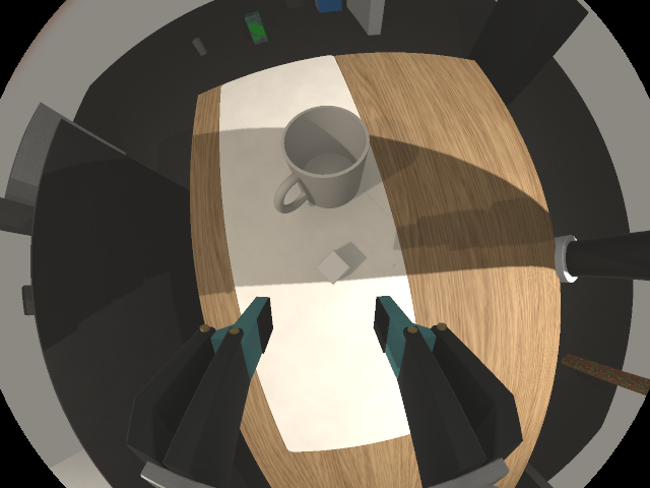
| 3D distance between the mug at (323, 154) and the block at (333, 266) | 15 centimetres. |
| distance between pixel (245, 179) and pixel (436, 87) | 37 centimetres. |
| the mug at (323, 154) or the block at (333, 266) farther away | The mug. |
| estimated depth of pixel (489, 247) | 26 centimetres. |
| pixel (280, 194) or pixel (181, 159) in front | Pixel (280, 194). |
